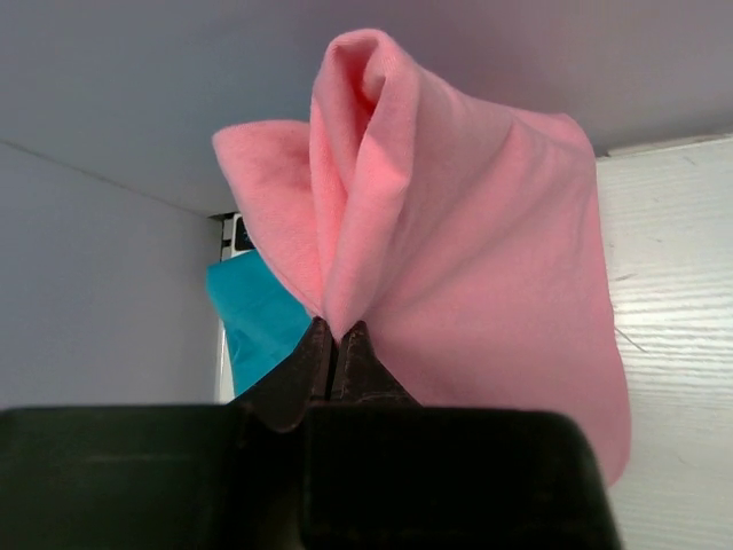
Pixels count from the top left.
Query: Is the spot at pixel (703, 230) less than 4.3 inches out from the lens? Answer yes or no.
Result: no
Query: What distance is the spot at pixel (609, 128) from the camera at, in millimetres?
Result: Roughly 281 millimetres.
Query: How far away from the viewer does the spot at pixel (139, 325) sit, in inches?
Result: 15.5 inches, roughly.
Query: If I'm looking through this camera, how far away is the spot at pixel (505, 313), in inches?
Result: Its depth is about 8.3 inches.
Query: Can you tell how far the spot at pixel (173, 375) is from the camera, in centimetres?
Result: Somewhere near 42.4 centimetres.
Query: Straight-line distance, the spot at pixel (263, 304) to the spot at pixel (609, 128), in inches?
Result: About 9.8 inches apart.
